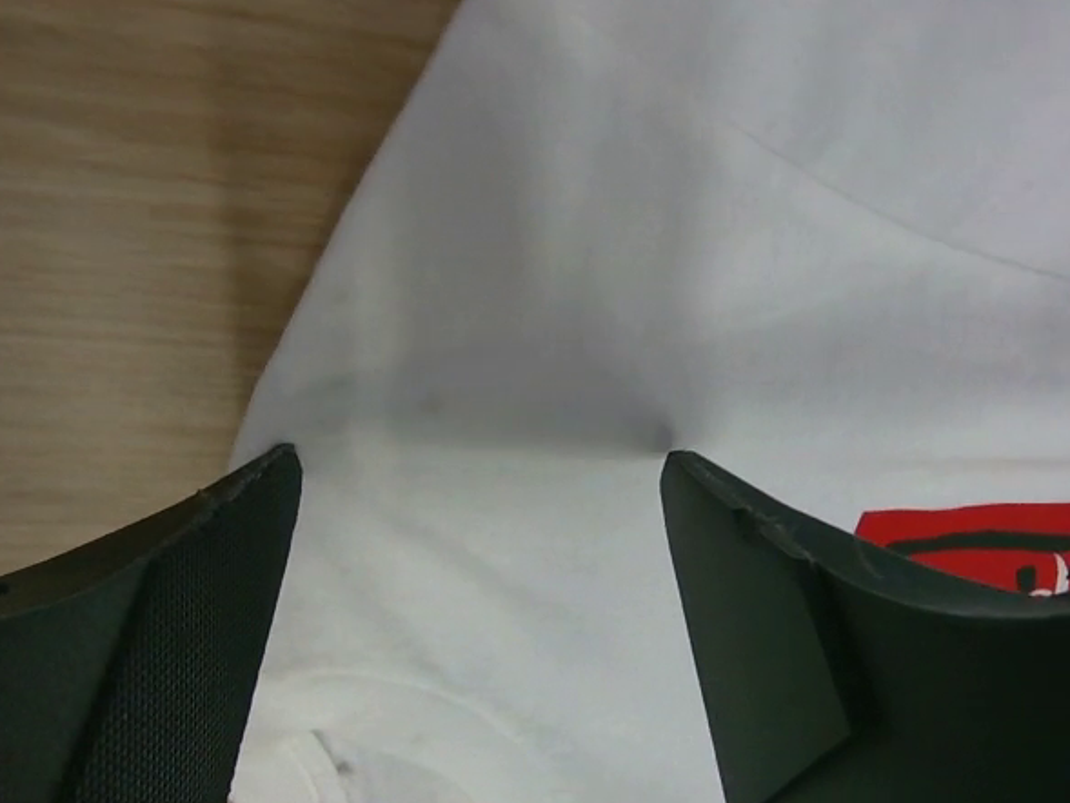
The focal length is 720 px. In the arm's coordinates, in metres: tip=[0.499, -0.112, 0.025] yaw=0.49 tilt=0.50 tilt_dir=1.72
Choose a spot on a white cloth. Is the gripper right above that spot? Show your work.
White cloth: at (729, 198)
Spot straight below the gripper: (475, 439)
Gap right in the image ≈ 0.052 m
Gap up in the image ≈ 0.051 m
Image right, in the arm's axes = (cos(yaw), sin(yaw)) = (cos(0.49), sin(0.49)) = (0.882, 0.471)
Image up, in the arm's axes = (-sin(yaw), cos(yaw)) = (-0.471, 0.882)
Move = gap right × image right + gap up × image up = 0.052 × (0.882, 0.471) + 0.051 × (-0.471, 0.882) = (0.022, 0.069) m
Target = tip + move = (0.499, -0.112) + (0.022, 0.069) = (0.521, -0.043) m
Distance to move = √(0.022² + 0.069²) = 0.072 m
Lined up (within 0.02 m)? 0.072 ≥ 0.02, so no
